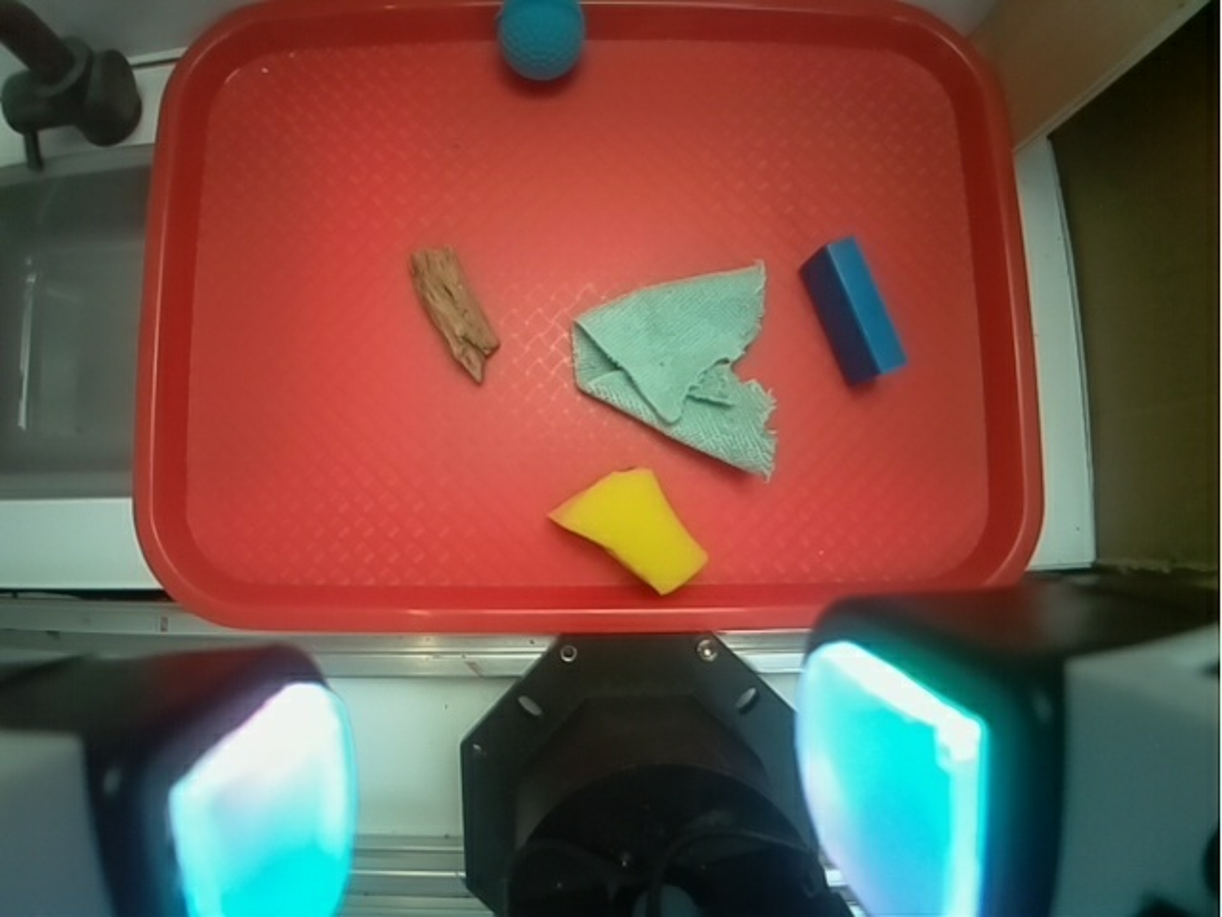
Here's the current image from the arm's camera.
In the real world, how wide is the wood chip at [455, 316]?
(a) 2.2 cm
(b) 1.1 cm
a

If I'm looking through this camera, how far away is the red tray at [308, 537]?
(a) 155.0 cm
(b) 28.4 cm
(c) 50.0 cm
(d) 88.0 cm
b

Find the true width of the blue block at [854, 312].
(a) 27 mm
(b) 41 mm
a

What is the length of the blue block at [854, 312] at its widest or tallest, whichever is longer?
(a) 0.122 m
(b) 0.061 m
b

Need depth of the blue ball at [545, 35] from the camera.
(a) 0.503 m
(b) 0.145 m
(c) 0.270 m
c

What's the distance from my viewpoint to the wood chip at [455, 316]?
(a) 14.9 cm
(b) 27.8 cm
b

